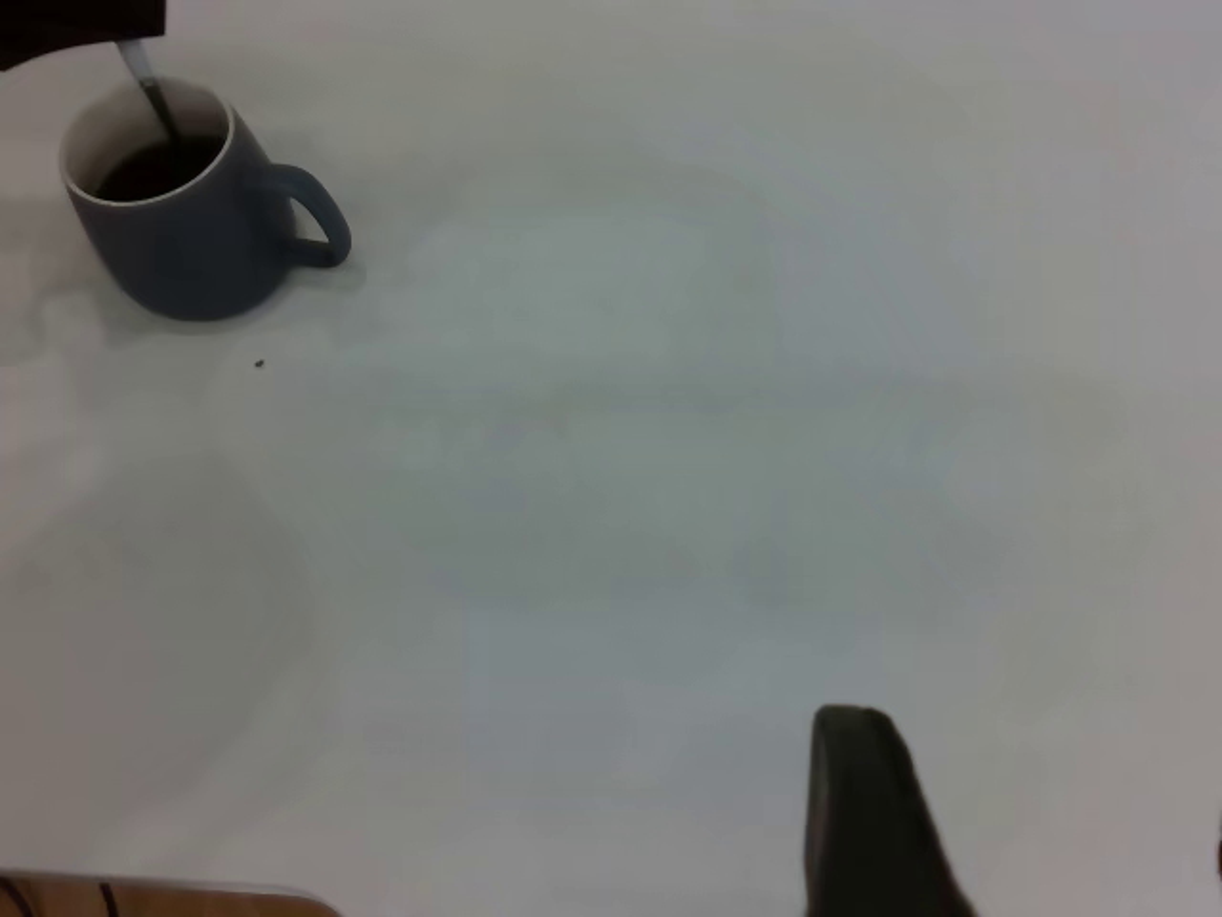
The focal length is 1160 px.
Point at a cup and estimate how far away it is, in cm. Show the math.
Position in the image: (201, 249)
Endpoints: (93, 245), (267, 157)
Size in pixels = √((267 − 93)² + (245 − 157)²) = 195 px
Real size ≈ 9.2 cm
Depth = focal length × real size ÷ size in pixels = 1160 × 9.2 ÷ 195 = 54.7 cm
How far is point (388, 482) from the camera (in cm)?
54.6
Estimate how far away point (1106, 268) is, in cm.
59.7
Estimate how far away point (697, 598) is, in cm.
51.1
